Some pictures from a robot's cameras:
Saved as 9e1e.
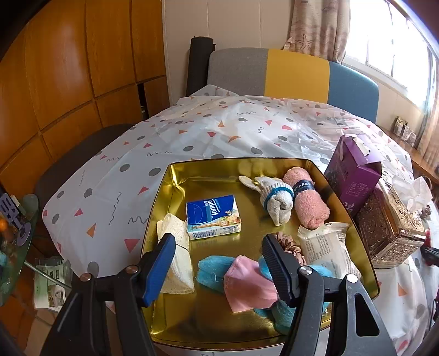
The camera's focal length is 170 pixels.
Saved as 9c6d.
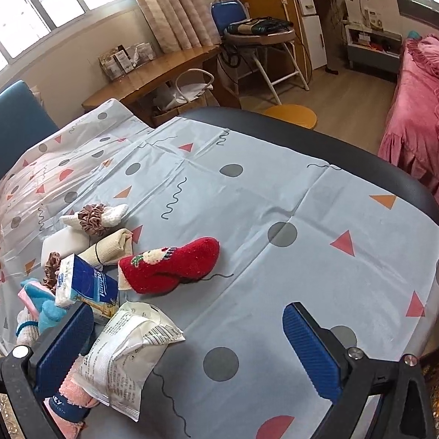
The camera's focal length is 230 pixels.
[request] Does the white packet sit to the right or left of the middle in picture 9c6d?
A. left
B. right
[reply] A
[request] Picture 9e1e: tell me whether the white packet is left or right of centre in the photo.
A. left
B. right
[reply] B
